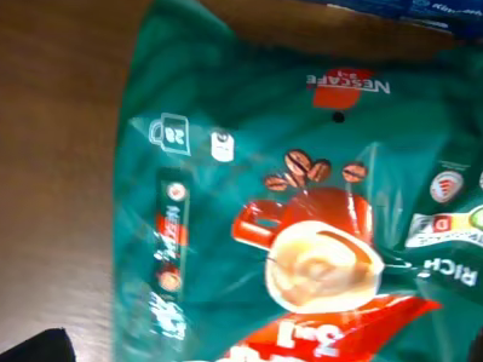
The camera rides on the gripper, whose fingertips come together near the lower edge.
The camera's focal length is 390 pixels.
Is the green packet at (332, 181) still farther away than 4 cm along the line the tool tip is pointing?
yes
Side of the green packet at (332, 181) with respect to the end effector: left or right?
Right, judging by the image.
